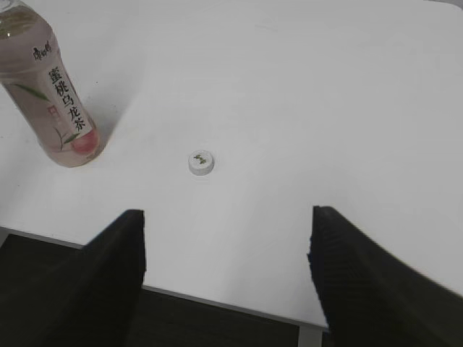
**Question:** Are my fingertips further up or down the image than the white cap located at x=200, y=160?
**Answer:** Down

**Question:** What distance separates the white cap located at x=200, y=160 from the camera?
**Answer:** 41.9cm

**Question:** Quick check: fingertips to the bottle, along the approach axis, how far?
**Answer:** 24.5cm

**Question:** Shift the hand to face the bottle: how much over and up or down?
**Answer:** Left 17.9cm and up 0.5cm

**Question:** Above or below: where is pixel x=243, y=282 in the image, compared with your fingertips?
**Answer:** Below

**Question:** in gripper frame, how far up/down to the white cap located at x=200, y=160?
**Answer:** Down 10.1cm

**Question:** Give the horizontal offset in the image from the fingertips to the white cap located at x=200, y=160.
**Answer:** Left 3.0cm

